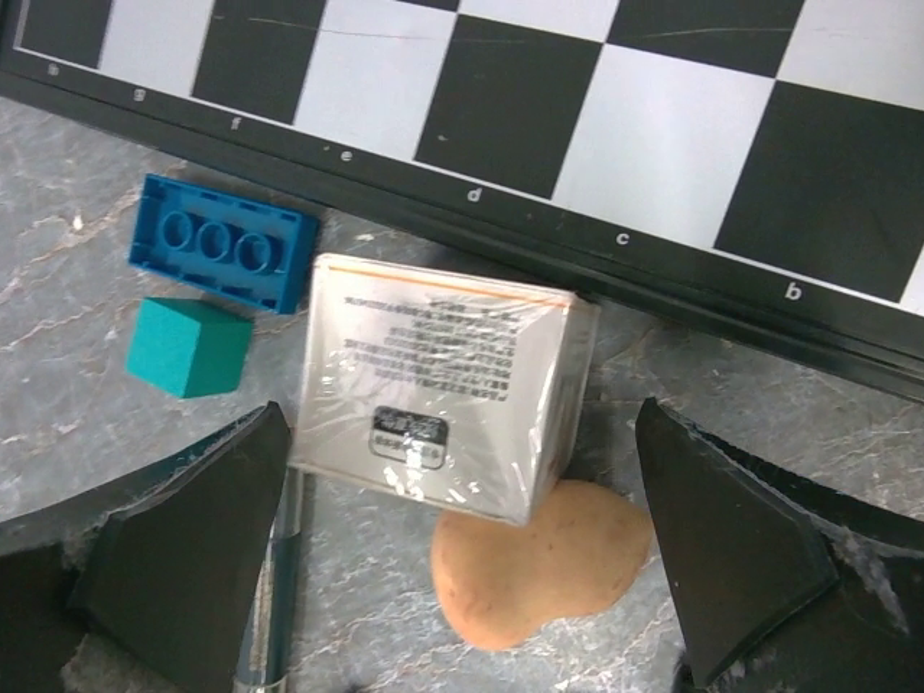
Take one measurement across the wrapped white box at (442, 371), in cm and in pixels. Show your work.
Actual size ~ 4.8 cm
Edges: (421, 503), (459, 274)
Size in the image = sqrt((459 - 421)**2 + (503 - 274)**2) = 232 px
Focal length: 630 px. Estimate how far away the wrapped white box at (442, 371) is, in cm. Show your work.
Depth = focal length * actual size / size in the image = 630 * 4.8 / 232 = 13.0 cm
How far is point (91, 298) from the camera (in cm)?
23.4
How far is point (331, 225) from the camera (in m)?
0.20
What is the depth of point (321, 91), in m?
0.16
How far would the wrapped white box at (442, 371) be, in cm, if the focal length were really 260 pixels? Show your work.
Depth = focal length * actual size / size in the image = 260 * 4.8 / 232 = 5.4 cm
